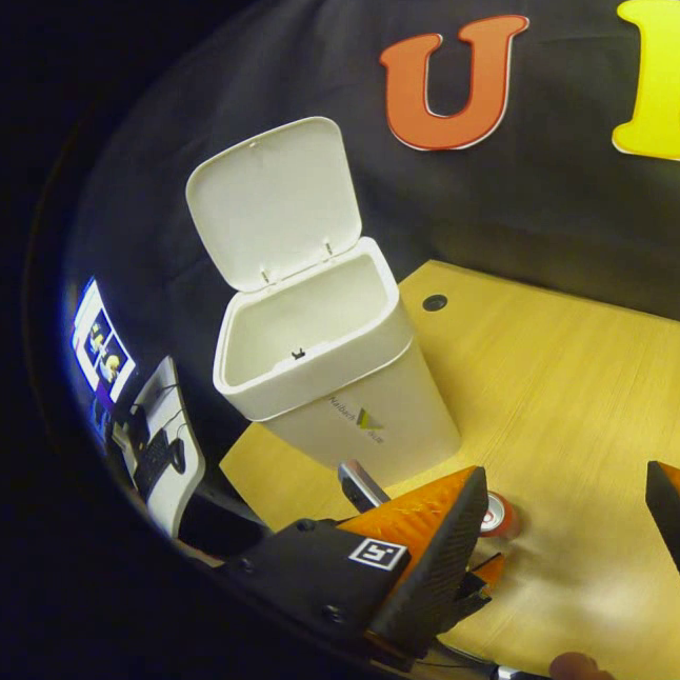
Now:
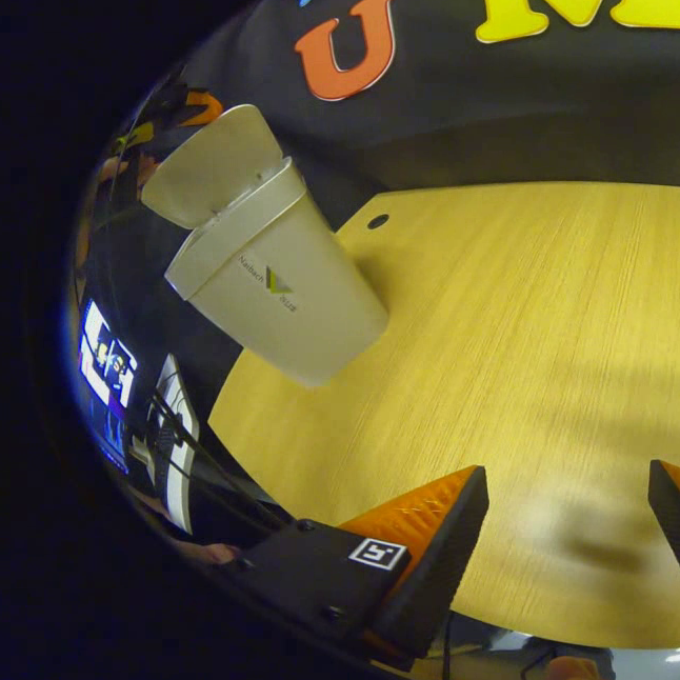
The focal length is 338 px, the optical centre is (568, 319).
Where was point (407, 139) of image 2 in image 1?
[489, 224]
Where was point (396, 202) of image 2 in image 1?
[455, 281]
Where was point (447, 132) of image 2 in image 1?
[537, 231]
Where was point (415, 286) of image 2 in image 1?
[483, 404]
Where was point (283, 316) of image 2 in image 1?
[357, 443]
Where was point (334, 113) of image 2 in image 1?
[409, 161]
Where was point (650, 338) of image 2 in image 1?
out of view
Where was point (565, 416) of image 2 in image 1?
[636, 559]
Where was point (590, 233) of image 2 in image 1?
[664, 379]
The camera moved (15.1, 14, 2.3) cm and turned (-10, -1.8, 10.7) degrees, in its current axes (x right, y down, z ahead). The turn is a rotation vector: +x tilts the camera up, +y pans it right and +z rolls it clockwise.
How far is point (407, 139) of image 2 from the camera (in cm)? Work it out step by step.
Match in image 1: (489, 224)
Lens distortion: too large to triangulate
Depth ≈ 53.5 cm
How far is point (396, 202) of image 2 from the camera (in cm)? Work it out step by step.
Match in image 1: (455, 281)
Lens distortion: too large to triangulate
Depth ≈ 70.9 cm
